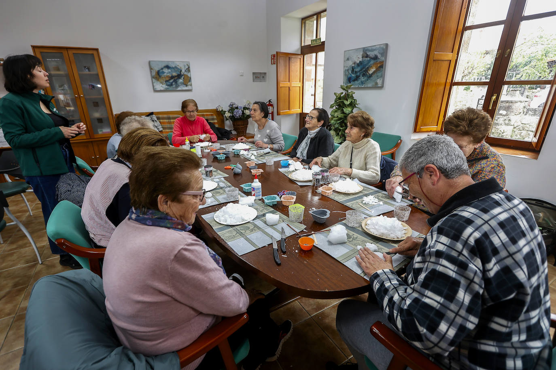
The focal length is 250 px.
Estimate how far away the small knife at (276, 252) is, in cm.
107.0
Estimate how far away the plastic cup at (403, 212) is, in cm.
135.7
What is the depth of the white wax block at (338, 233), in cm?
117.2
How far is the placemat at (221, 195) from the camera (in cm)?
175.0
